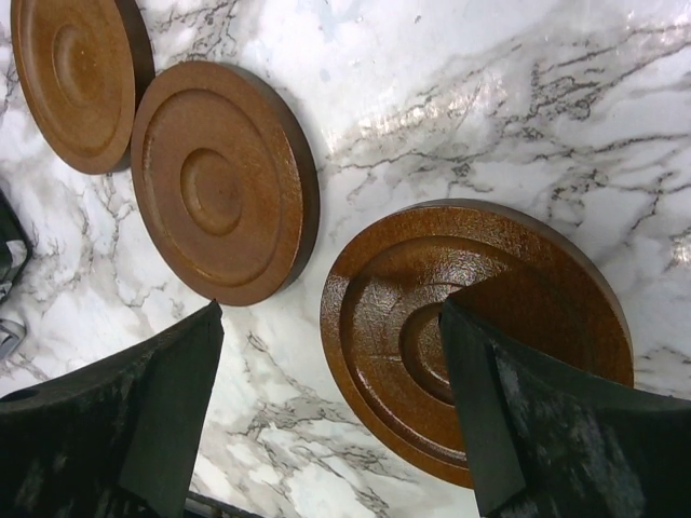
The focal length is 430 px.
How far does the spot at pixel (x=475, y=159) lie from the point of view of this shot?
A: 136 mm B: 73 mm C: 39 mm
A: 136 mm
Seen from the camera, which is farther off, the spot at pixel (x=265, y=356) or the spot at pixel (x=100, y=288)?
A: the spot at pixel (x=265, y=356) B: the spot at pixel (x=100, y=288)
B: the spot at pixel (x=100, y=288)
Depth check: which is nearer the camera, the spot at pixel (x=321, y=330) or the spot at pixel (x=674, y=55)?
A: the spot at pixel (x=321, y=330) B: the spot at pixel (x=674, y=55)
B: the spot at pixel (x=674, y=55)
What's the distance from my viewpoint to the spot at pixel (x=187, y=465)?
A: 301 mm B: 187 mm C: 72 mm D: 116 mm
D: 116 mm
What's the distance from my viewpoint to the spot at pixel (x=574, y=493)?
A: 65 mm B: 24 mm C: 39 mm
A: 65 mm
